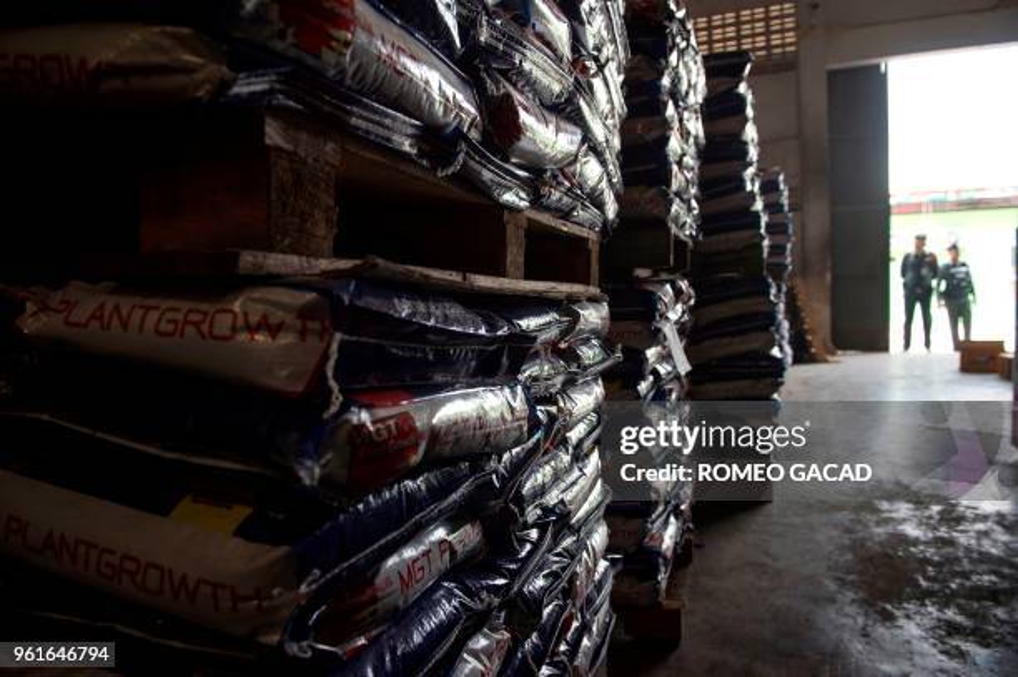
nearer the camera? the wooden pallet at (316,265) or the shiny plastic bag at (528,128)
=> the wooden pallet
